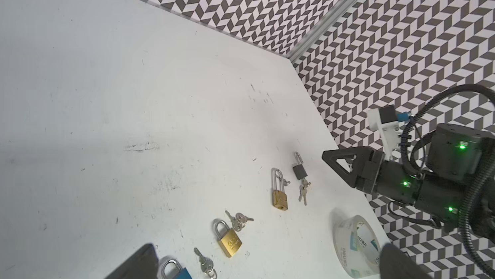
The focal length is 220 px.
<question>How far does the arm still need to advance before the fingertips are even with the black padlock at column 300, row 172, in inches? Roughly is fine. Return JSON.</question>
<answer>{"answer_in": 13}</answer>
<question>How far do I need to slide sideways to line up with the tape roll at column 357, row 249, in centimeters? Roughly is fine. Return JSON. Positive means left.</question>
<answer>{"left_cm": -18}</answer>
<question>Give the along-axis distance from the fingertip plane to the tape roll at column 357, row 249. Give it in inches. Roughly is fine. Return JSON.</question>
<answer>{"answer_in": 9}</answer>
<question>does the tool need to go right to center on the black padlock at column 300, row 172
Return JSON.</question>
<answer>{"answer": true}</answer>
